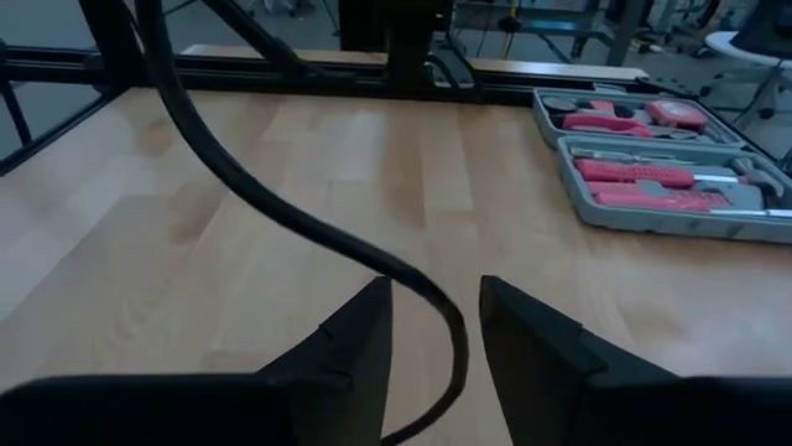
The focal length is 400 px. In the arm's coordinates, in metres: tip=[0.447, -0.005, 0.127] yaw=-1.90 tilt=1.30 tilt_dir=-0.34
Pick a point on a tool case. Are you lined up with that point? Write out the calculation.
Tool case: pixel (694, 222)
Going straight down, the gripper lands: below the picture
Error right in the picture ≈ 0.228 m
Error up in the picture ≈ 0.180 m
Picture right, in the arm's axes = (cos(yaw), sin(yaw)) = (cos(-1.90), sin(-1.90)) = (-0.323, -0.946)
Picture up, in the arm's axes = (-sin(yaw), cos(yaw)) = (0.946, -0.323)
Move = error right × picture right + error up × picture up = 0.228 × (-0.323, -0.946) + 0.180 × (0.946, -0.323) = (0.097, -0.274) m
New position = tip + move = (0.447, -0.005) + (0.097, -0.274) = (0.544, -0.279) m
Length of the move = √(0.097² + (-0.274)²) = 0.291 m
Lined up (within 0.02 m)? 0.291 ≥ 0.02, so no
